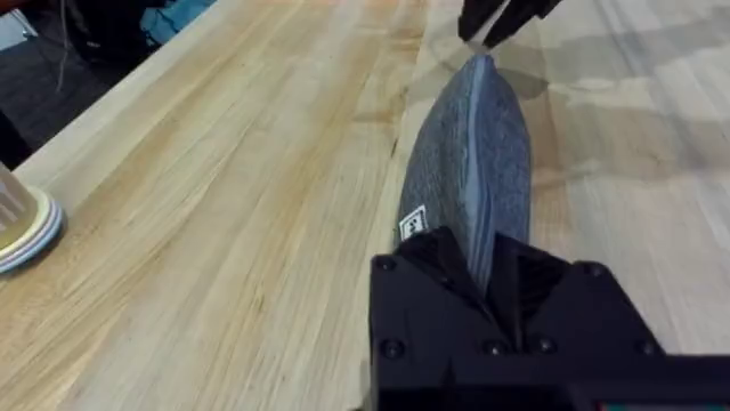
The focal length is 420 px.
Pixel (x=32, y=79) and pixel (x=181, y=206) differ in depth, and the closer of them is pixel (x=181, y=206).
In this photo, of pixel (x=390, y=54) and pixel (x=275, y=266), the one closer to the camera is pixel (x=275, y=266).
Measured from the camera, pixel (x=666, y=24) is 19.9 inches away.
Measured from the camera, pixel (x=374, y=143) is 14.3 inches away.
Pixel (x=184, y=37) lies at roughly 21.1 inches from the camera.
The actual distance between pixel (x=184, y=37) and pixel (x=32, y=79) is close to 89.5 inches.
